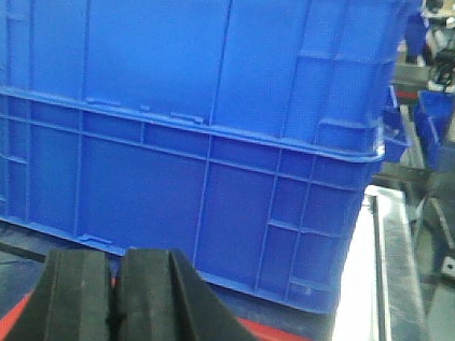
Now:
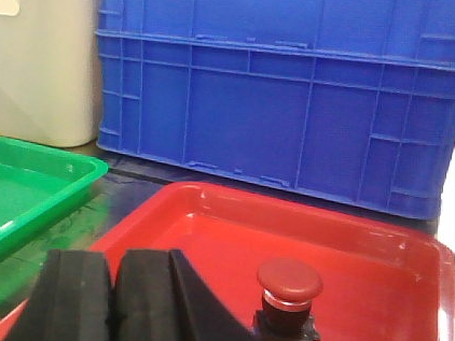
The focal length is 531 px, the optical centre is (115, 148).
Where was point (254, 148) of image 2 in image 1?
[150, 225]
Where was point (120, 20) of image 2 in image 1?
[4, 75]
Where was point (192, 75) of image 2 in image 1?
[83, 142]
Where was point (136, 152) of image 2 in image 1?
[24, 221]
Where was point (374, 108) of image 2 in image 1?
[272, 192]
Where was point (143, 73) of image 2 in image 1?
[31, 135]
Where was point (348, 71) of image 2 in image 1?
[246, 152]
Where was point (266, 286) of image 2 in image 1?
out of view
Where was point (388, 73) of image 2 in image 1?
[287, 157]
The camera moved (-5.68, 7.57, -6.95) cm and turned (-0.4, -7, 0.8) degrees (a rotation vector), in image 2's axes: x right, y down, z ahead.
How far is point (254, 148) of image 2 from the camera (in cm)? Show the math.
In image 1: (150, 225)
Lens distortion: small
Corrected for the turn = (150, 225) rotated by (0.4, 7, -0.8) degrees = (217, 221)
Disparity in y = 221 - 148 = 73 px
Pixels from centre = 221 - 148 = 73 px
Depth = (focal length * move down - pixels from centre * move ahead) / disparity = (531 * 7.57 - 73 * (-6.95)) / 73 = (4019.67 - (-507.35)) / 73 = 4527.02 / 73 = 62.0 cm
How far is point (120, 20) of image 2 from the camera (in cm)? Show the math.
In image 1: (4, 75)
Lens distortion: small
Corrected for the turn = (4, 75) rotated by (0.4, 7, -0.8) degrees = (69, 74)
Disparity in y = 74 - 20 = 54 px
Pixels from centre = 74 - 148 = -74 px
Depth = (focal length * move down - pixels from centre * move ahead) / disparity = (531 * 7.57 - (-74) * (-6.95)) / 54 = (4019.67 - 514.3) / 54 = 3505.37 / 54 = 64.9 cm
